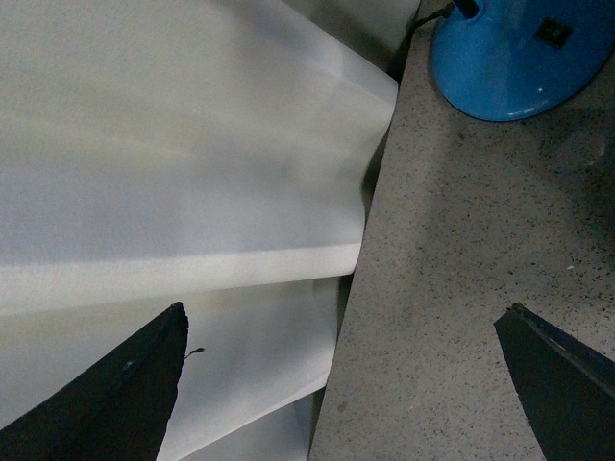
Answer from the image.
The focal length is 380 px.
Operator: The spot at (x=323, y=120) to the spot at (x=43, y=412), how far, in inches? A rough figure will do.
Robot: About 12in
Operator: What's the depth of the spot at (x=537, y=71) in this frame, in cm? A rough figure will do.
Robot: About 29cm
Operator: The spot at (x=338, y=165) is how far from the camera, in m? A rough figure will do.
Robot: About 0.41m
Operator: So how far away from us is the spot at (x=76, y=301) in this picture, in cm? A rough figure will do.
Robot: About 20cm
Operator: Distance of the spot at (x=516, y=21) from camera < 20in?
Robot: Yes
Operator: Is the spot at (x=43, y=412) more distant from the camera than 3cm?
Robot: Yes
